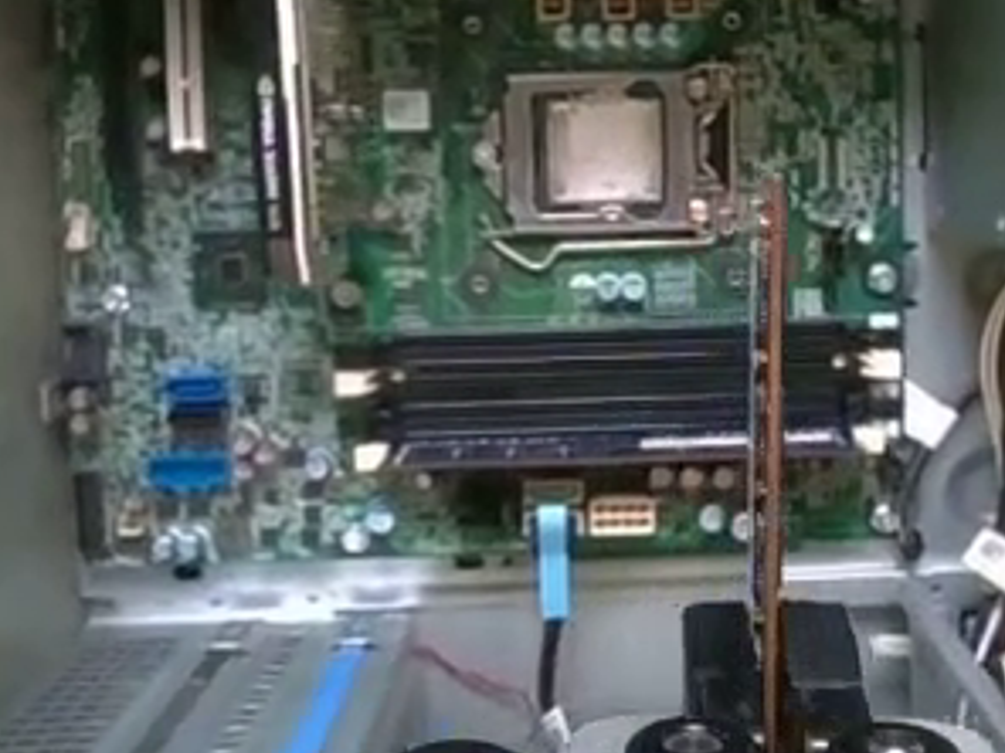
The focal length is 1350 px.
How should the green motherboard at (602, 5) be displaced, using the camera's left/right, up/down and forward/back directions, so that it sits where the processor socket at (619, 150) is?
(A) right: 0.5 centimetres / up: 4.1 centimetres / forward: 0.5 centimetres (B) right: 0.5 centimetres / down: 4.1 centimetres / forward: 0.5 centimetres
B
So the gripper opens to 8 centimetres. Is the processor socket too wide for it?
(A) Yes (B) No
B
